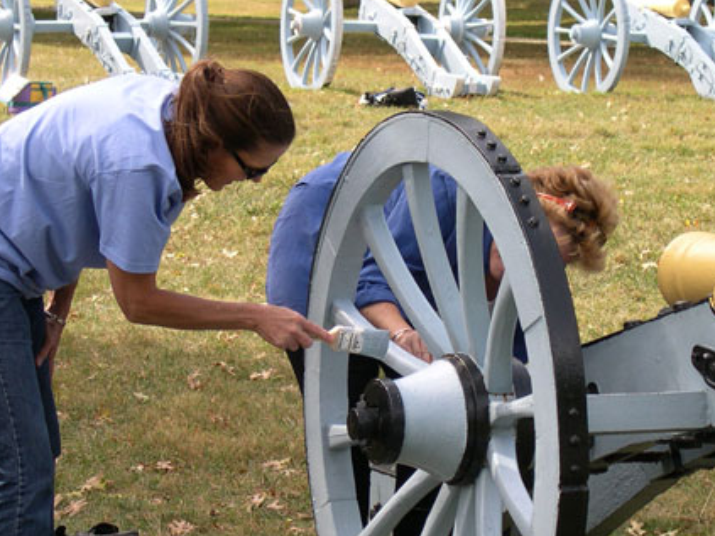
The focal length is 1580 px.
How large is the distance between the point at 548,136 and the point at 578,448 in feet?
29.5

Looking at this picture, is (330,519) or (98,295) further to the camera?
(98,295)

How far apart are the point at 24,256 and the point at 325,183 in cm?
112

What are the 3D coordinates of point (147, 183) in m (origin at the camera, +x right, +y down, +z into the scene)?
(-0.46, -0.18, 3.43)

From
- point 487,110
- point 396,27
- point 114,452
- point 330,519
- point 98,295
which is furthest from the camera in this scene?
point 396,27

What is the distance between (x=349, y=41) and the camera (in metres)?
22.4

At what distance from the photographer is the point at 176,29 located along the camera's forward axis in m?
16.0

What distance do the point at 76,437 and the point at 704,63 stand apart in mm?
10551

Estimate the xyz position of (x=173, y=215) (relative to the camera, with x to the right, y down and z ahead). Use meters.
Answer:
(-0.41, -0.12, 3.55)

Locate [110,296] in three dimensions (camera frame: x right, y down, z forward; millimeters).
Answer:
(-1371, 160, 8750)

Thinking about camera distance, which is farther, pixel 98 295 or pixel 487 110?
pixel 487 110

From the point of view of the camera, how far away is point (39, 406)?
144 inches

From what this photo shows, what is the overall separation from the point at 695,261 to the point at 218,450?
2.97 metres

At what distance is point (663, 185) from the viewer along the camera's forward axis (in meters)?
10.3

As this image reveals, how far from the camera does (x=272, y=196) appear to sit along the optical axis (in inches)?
401

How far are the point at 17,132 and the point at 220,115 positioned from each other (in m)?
0.51

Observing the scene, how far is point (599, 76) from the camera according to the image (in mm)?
16251

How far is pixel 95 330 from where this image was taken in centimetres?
803

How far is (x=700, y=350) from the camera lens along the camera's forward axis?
3.41 meters

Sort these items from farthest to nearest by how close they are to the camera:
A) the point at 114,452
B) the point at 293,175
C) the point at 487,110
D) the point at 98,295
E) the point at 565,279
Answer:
1. the point at 487,110
2. the point at 293,175
3. the point at 98,295
4. the point at 114,452
5. the point at 565,279

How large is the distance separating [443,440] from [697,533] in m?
2.05

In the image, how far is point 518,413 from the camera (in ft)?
11.1
